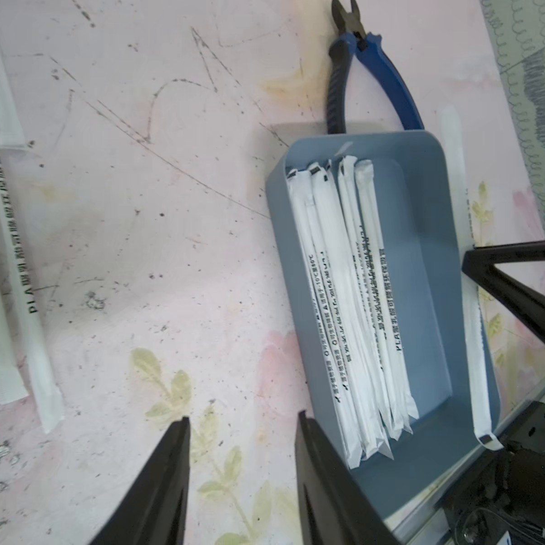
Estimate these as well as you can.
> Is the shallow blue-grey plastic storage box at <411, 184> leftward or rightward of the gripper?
right
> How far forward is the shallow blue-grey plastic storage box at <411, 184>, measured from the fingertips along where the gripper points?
around 255 mm
